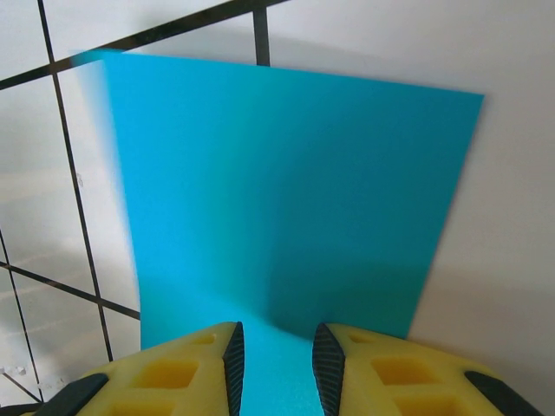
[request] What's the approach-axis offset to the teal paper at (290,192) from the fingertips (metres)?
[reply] 0.012 m
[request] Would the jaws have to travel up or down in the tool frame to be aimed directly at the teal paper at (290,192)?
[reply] up
